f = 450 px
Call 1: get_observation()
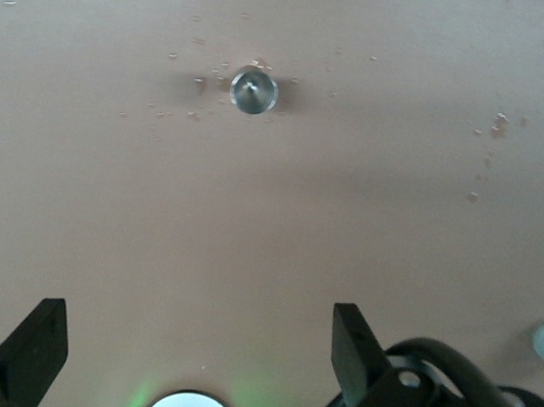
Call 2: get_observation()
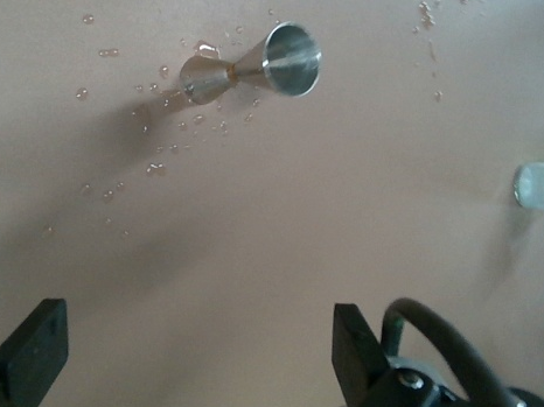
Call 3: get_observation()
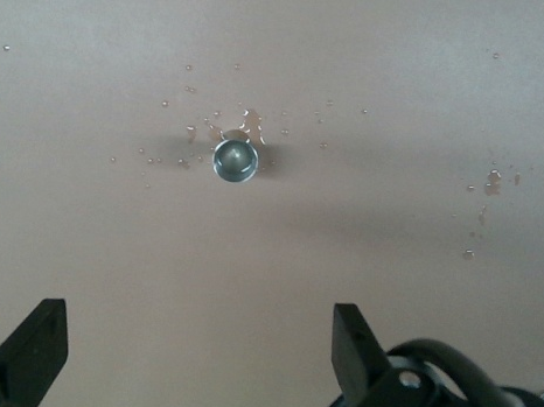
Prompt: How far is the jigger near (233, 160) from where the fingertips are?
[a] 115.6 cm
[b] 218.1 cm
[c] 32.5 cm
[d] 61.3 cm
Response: c

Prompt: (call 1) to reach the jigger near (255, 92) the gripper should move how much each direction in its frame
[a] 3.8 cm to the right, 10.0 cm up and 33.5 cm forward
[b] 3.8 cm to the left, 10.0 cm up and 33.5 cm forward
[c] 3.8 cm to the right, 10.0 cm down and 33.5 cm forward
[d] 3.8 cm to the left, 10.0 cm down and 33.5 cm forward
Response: a

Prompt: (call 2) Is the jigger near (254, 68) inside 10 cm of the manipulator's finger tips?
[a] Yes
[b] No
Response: b

